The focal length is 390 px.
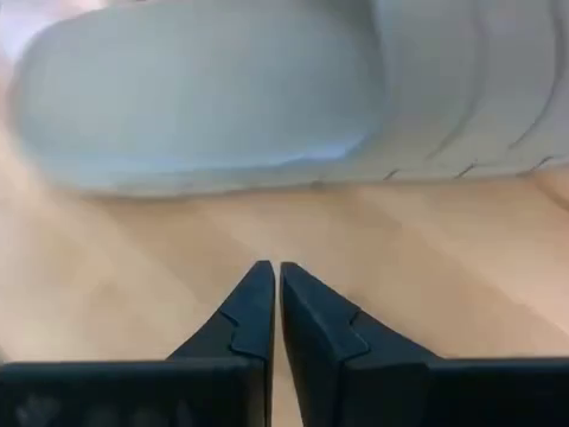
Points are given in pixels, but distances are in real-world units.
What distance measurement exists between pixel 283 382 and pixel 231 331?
0.078 m

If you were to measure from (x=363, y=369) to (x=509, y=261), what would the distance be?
0.343 ft

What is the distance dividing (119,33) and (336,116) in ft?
0.340

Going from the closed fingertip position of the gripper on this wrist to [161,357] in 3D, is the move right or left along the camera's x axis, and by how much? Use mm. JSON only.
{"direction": "left", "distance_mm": 45}

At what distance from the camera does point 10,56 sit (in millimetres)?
183

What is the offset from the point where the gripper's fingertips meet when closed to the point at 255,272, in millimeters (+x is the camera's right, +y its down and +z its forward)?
(-7, -3, -15)

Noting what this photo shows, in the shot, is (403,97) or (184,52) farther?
(184,52)

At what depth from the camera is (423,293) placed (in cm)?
13.8

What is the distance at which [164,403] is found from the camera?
0.034 metres

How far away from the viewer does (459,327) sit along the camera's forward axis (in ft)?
0.439

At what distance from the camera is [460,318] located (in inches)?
5.30

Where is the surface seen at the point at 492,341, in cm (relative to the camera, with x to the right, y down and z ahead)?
(6.7, 4.2, 13.2)

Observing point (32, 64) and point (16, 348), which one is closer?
point (16, 348)

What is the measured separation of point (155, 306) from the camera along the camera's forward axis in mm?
142

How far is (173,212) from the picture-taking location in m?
0.152

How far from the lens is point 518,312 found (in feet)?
0.439

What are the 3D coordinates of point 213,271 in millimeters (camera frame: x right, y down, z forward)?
(-27, 22, 145)

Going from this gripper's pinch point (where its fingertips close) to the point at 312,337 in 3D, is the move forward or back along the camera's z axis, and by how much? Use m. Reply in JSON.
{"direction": "back", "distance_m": 0.032}

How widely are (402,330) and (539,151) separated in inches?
2.90

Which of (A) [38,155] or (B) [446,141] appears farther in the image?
(A) [38,155]

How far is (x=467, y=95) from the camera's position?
12.0 cm

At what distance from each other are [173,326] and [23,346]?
6.2cm

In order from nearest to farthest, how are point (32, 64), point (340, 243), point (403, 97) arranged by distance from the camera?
point (403, 97)
point (340, 243)
point (32, 64)

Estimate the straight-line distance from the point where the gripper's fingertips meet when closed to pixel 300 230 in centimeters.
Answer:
3.9

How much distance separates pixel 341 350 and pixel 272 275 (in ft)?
0.108

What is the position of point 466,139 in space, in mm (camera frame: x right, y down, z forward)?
(57, -24, 127)

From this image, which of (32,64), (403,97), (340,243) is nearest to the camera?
(403,97)
